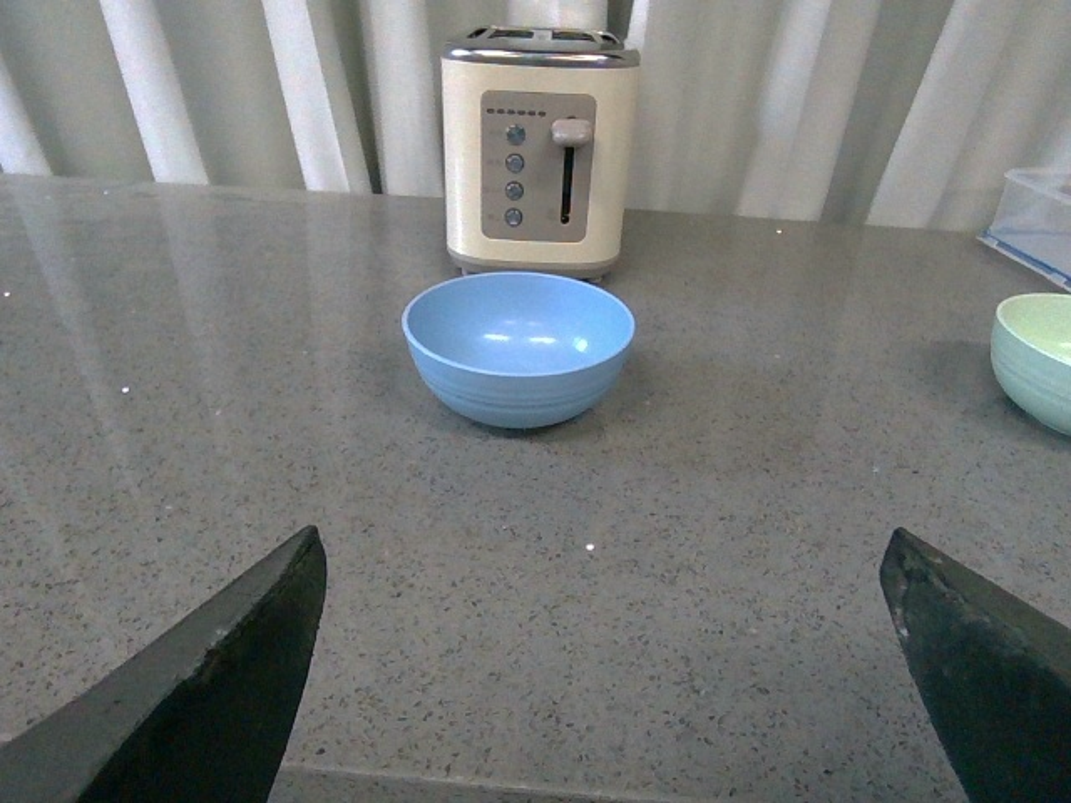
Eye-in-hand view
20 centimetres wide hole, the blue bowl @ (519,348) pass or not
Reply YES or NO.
YES.

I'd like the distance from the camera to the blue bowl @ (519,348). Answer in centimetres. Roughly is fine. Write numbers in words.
Forty-five centimetres.

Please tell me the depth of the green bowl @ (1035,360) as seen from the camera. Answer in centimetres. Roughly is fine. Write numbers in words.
Thirty-eight centimetres.

